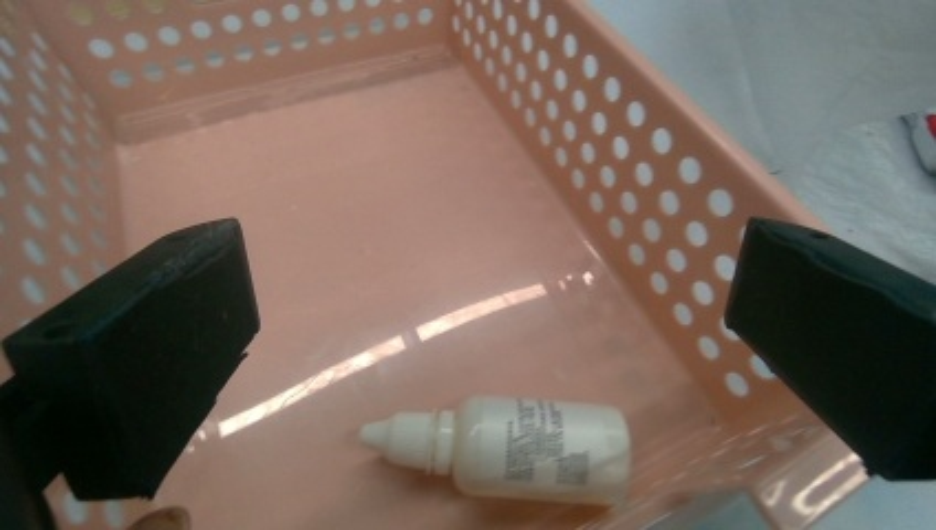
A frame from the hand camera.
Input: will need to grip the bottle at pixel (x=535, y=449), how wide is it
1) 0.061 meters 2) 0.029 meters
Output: 2)
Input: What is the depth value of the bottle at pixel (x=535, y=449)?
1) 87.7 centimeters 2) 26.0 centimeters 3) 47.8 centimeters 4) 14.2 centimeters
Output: 4)
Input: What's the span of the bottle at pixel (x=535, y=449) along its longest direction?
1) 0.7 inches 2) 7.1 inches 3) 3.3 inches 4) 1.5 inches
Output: 3)
